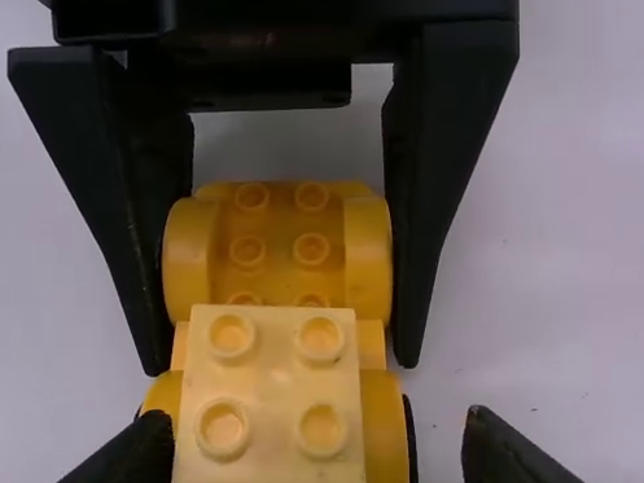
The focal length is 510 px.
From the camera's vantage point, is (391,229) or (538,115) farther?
(538,115)

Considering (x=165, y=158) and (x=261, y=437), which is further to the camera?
(x=165, y=158)

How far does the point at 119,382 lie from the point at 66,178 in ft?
0.203

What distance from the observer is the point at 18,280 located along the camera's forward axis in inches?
6.07

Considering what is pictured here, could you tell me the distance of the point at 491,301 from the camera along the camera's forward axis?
147mm

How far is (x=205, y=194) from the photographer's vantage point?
0.407 feet

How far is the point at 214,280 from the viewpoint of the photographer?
0.371 feet

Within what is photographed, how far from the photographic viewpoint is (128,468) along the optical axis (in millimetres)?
72

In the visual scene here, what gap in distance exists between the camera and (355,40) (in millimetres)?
99

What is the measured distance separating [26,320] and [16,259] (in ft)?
0.074

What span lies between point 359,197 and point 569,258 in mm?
75

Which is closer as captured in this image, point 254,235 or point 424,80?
point 424,80

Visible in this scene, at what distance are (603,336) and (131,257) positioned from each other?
0.126 metres

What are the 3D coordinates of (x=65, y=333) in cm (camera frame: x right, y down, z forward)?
(-7.5, 2.7, 14.5)

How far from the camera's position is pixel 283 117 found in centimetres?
18.4

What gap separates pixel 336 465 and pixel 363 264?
0.140ft

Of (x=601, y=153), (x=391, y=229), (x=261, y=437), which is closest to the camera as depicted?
(x=261, y=437)

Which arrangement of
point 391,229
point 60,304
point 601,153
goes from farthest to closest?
1. point 601,153
2. point 60,304
3. point 391,229

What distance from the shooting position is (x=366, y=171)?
171 mm

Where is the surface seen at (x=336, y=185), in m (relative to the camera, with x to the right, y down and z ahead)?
(0.003, -0.014, 0.126)

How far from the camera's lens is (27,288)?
15.3cm

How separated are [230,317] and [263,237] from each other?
1.07 inches

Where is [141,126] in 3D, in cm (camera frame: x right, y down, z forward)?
(-3.9, -2.5, 10.9)
